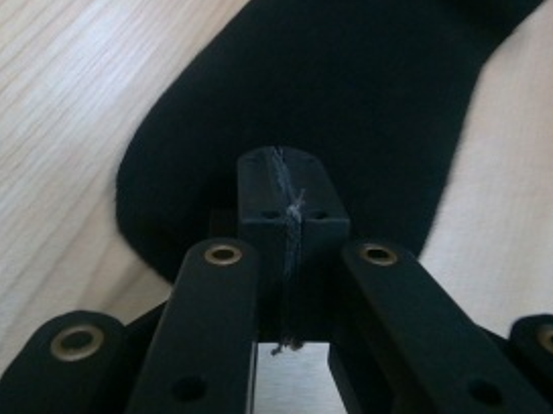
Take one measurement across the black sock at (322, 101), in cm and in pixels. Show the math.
True span ≈ 8.6 cm
Edge pixels: (232, 22), (436, 203)
Span in the image = √((436 - 232)² + (203 - 22)²) = 273 px
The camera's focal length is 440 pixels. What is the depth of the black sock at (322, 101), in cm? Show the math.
Distance from the camera = focal length × true span / span in the image = 440 × 8.6 / 273 = 13.9 cm
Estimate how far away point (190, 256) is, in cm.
7.2
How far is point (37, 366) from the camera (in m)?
0.05
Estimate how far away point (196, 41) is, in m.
0.14
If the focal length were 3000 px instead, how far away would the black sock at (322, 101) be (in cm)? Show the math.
Distance from the camera = focal length × true span / span in the image = 3000 × 8.6 / 273 = 94.5 cm
